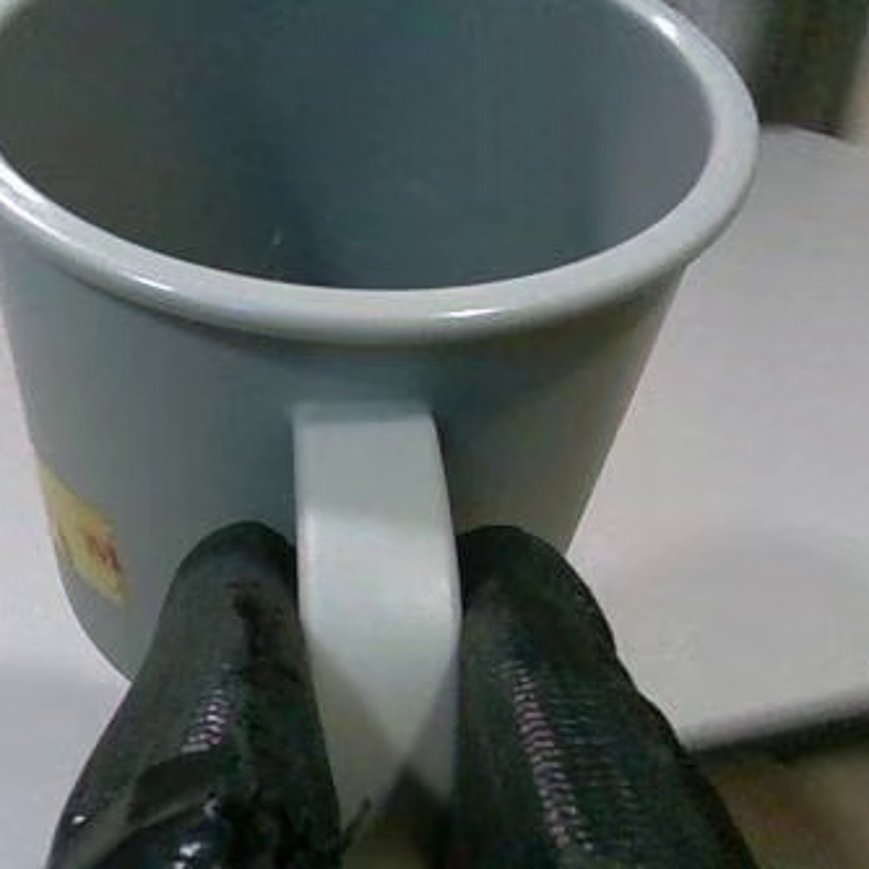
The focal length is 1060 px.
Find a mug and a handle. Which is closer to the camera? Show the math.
Mug: at (349, 193), depth ≈ 15.2 cm
Handle: at (373, 508), depth ≈ 8.1 cm
Compare the depths: 8.1 < 15.2
Closer: handle
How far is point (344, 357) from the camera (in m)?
0.08
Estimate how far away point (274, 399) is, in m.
0.09
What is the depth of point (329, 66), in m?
0.14
